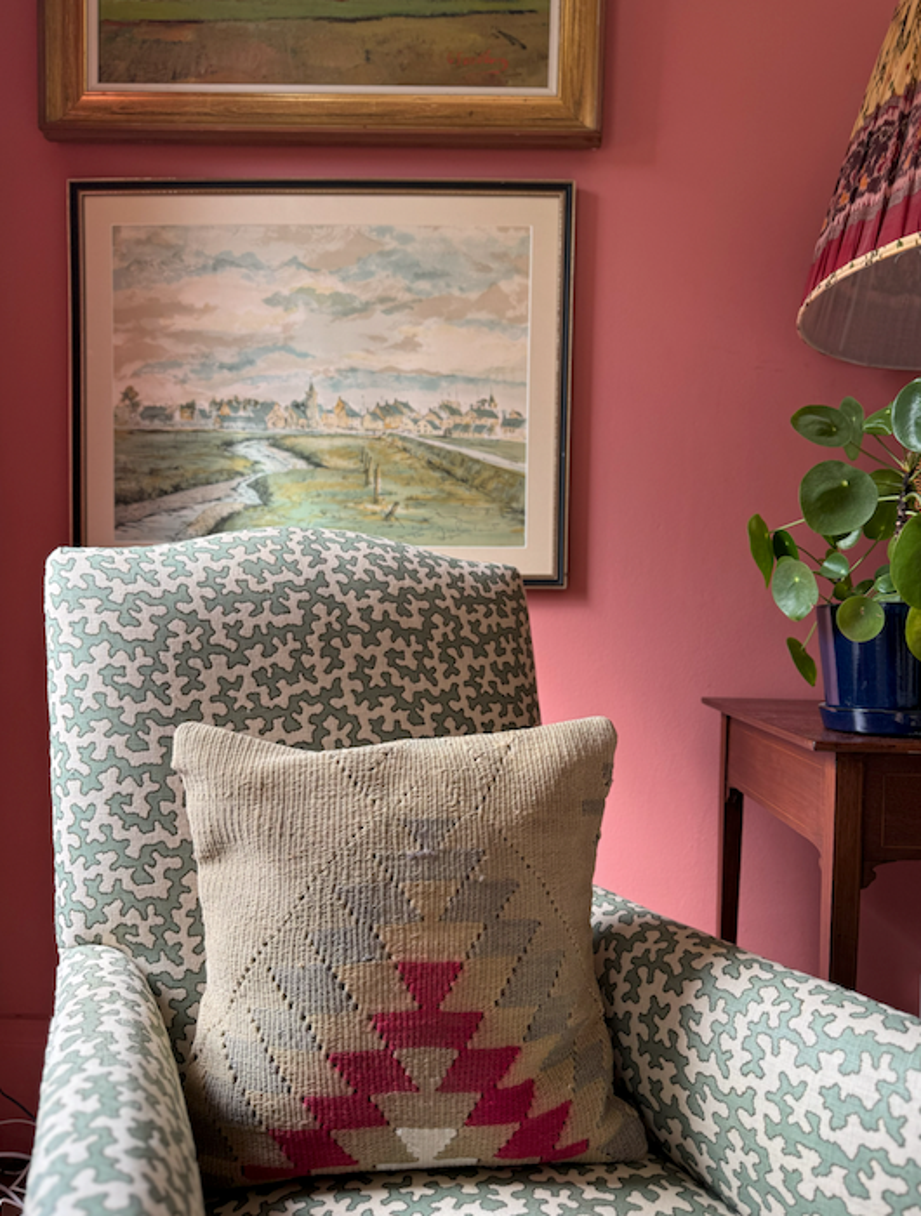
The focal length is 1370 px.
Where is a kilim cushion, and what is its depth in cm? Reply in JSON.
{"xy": [400, 954], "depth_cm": 136.1}
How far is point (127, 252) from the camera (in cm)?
215.6
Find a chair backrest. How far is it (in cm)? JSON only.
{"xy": [259, 680], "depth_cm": 154.9}
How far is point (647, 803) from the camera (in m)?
2.186
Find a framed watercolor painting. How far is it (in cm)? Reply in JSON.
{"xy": [324, 362], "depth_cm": 215.9}
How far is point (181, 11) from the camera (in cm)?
212.9
